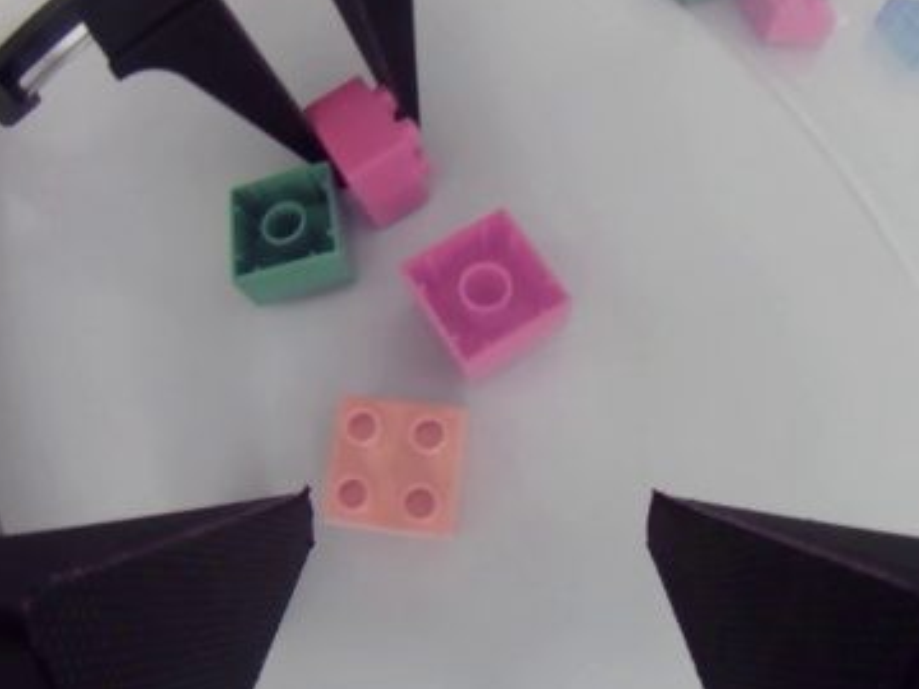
- The orange brick width, in metres?
- 0.032 meters
- What is the distance between the camera and the orange brick, in metres?
- 0.134 meters
